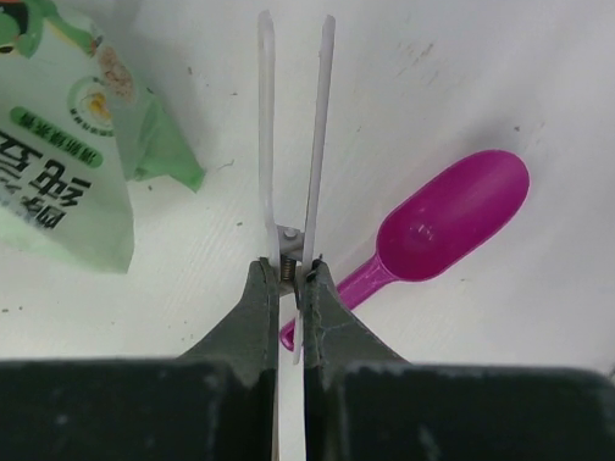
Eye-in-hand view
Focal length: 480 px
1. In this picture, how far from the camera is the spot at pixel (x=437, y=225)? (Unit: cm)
34.8
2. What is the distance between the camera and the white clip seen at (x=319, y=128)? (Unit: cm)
38.0
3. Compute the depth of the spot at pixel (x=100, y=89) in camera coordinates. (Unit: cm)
29.2
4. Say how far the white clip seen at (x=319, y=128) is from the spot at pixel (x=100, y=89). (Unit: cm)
16.4
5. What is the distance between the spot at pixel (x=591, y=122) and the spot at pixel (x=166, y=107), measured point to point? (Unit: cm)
33.9
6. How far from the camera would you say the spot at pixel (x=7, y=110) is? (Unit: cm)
26.8
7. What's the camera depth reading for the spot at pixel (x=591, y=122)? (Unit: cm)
37.0
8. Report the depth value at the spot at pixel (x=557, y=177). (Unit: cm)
38.0
